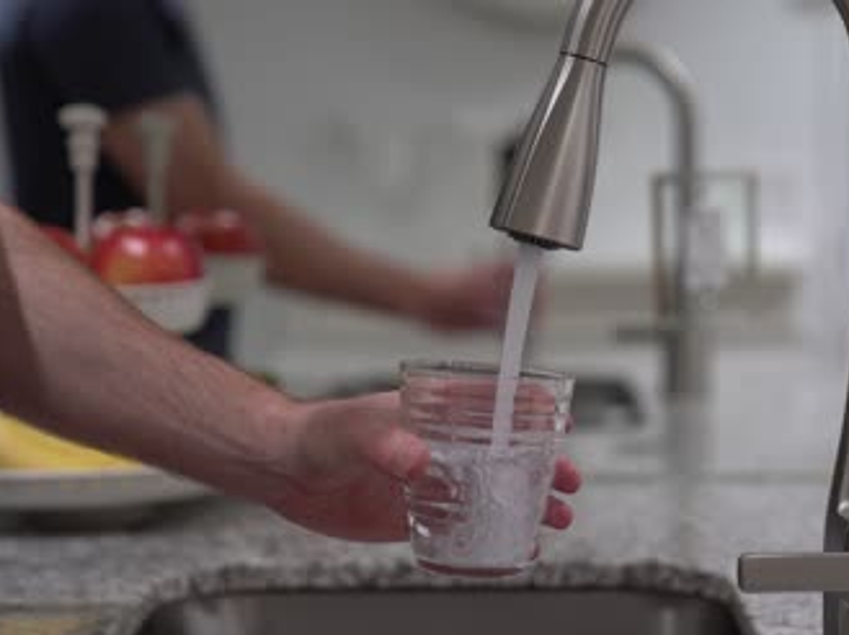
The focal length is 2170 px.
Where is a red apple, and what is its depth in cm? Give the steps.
Pixel: (145, 256)
Edges: (91, 256), (199, 259)
Size in the image = sqrt((199 - 91)^2 + (259 - 256)^2) = 108 px
Physical size ≈ 7.5 cm
Depth = focal length * physical size / size in the image = 2170 * 7.5 / 108 = 150.7 cm
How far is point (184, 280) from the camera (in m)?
1.528
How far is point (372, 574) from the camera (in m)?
1.366
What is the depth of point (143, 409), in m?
1.201
